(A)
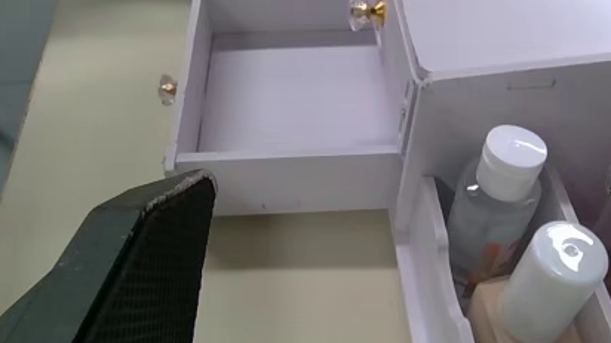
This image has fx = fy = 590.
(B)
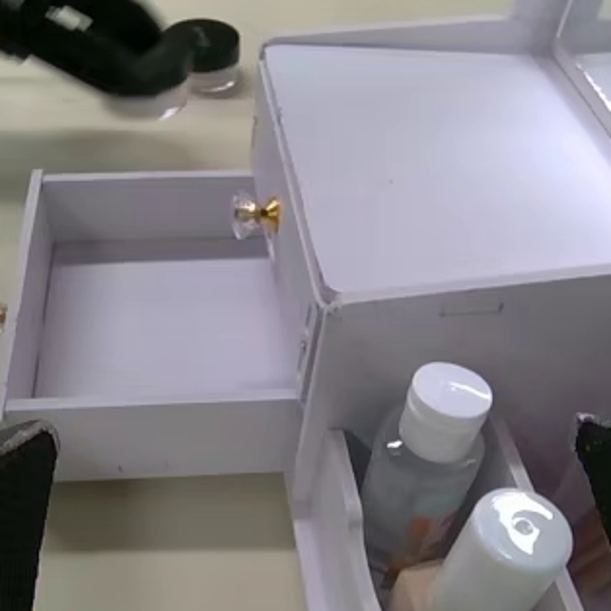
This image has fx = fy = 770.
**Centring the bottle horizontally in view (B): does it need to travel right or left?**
left

